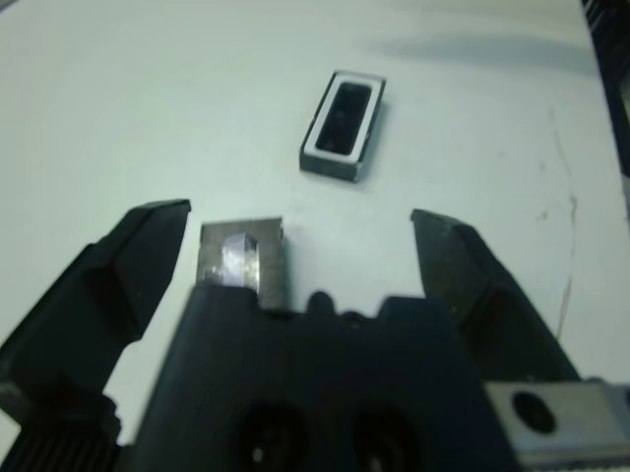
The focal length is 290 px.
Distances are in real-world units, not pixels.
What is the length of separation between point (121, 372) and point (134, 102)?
25.5cm

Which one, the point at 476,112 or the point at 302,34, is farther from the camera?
the point at 302,34

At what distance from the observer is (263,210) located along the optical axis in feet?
0.742

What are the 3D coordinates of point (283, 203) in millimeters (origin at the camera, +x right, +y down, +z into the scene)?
(-12, -27, 228)

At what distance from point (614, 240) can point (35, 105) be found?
533mm

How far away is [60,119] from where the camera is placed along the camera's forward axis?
286 mm

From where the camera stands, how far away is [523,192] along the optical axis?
22.4cm

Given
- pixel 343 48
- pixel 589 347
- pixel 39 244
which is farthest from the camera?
pixel 343 48

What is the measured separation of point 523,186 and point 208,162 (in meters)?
0.257

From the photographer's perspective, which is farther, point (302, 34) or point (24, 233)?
point (302, 34)

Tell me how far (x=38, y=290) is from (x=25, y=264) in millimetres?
29

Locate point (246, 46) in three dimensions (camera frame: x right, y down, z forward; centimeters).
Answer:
(-5.8, -21.8, 33.1)

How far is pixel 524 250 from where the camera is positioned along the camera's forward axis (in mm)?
202

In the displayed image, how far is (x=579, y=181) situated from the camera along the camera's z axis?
22.7 centimetres

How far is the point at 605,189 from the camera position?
22.2 centimetres

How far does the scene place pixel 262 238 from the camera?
0.182 metres

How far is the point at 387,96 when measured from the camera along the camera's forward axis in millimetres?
281

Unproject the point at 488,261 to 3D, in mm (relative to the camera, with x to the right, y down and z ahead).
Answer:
(50, 6, 76)

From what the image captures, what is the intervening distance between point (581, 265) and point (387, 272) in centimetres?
13.3

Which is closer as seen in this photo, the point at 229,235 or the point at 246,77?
the point at 229,235

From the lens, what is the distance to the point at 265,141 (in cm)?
26.1

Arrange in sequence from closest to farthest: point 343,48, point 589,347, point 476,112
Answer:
point 589,347 → point 476,112 → point 343,48

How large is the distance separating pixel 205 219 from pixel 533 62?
36.9 centimetres
